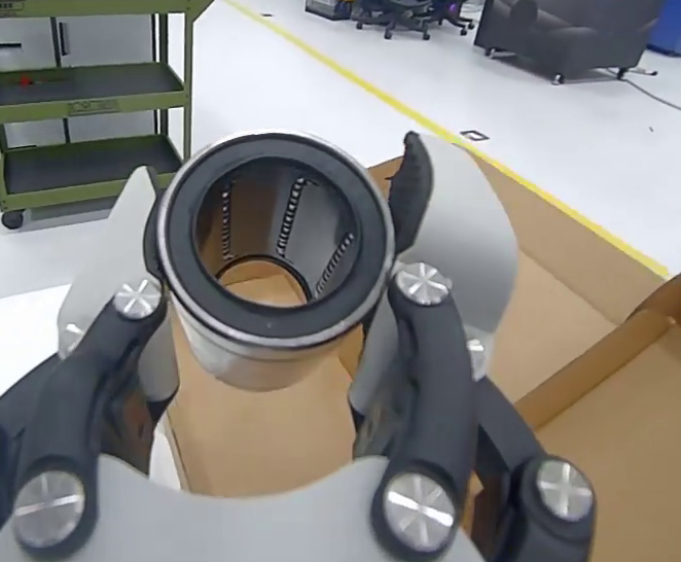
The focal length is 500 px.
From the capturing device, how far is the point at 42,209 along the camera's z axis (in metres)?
1.55

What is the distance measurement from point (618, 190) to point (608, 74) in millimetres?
1667

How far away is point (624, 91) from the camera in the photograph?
3252mm

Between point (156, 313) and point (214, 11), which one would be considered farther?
point (214, 11)

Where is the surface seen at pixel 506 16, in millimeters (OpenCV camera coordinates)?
(1121, -1735, 3152)

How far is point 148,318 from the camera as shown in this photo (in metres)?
0.09

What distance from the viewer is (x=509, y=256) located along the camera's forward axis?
0.10 m

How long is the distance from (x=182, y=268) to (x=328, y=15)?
14.238 ft

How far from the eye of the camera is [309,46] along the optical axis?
3.16 m

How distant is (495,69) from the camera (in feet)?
10.77

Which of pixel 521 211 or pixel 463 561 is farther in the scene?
pixel 521 211

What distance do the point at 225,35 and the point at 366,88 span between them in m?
1.18

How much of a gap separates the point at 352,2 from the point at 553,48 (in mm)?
1707

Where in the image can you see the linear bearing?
(265,266)

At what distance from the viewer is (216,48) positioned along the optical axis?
2.89 metres

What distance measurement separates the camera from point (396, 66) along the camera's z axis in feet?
10.09

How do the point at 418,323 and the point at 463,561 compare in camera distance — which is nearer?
the point at 463,561

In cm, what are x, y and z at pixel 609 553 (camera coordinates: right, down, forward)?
(17.3, 17.5, 37.7)
